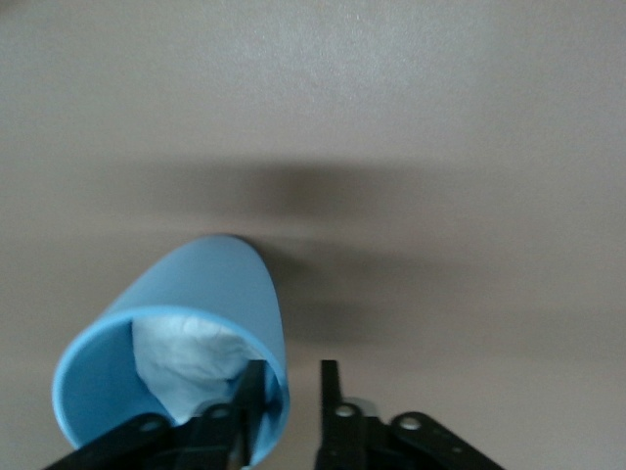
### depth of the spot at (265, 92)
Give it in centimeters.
That's 19.6 cm.

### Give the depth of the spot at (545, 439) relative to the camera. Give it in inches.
Maybe 10.5 in.

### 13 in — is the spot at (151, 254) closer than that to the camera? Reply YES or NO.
YES.

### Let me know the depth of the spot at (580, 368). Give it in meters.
I'd estimate 0.247 m.

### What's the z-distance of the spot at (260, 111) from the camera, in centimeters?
Around 19.9 cm.

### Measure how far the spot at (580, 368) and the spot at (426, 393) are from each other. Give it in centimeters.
Around 10.1 cm, point to point.

